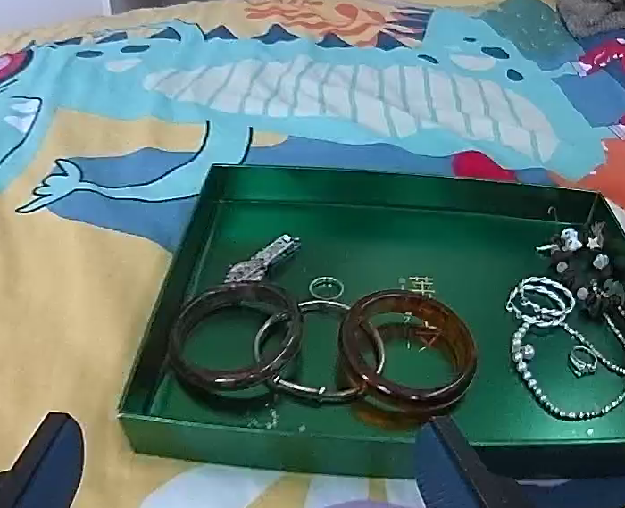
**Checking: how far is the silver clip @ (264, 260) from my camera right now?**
342 mm

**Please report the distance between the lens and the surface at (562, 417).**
263 mm

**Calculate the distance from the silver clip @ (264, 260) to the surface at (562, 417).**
200 mm

